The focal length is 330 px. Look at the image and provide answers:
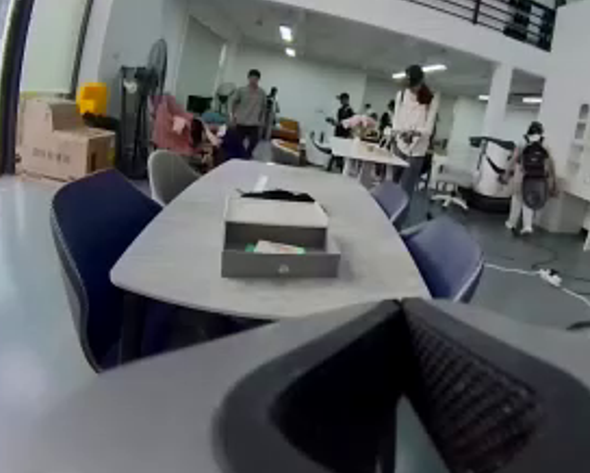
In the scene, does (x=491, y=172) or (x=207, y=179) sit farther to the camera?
(x=491, y=172)

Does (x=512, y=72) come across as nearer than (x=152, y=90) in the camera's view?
No

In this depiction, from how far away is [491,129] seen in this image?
392.3 centimetres

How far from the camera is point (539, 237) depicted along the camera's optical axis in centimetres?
305.2

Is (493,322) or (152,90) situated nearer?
(493,322)

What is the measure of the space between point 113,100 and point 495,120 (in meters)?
4.993

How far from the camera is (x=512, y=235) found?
3084mm

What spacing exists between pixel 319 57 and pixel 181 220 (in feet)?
19.447

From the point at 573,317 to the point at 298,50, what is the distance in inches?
235.26

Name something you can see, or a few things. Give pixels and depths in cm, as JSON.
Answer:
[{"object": "long grey table", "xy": [181, 259], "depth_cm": 68.3}, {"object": "grey open container", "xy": [278, 250], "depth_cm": 71.0}]

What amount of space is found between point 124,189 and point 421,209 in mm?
3245

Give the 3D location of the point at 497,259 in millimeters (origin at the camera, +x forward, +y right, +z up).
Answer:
(2522, 1717, -279)

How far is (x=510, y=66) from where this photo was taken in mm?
3572

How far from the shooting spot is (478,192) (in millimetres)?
3660

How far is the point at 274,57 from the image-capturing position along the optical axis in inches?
229.69

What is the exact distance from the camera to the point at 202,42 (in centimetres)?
514.4

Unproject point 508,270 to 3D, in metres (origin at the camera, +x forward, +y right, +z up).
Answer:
(2.371, 1.716, -0.365)

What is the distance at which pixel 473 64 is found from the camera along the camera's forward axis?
393.2cm
